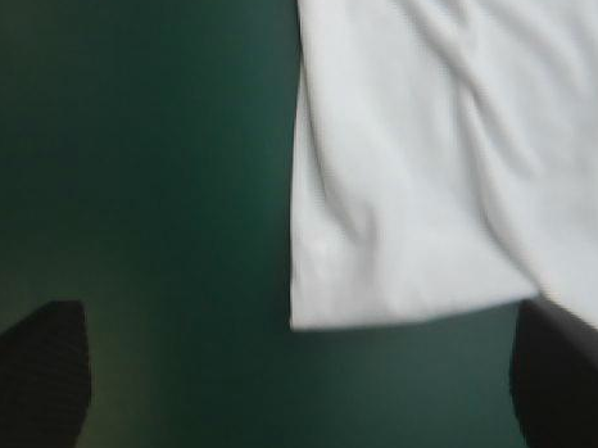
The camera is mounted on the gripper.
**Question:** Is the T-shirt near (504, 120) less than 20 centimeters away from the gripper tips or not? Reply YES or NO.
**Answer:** NO

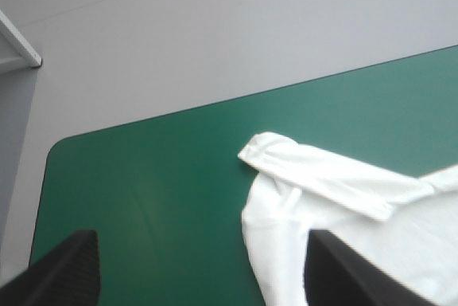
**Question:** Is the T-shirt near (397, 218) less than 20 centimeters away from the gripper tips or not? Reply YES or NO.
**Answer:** NO

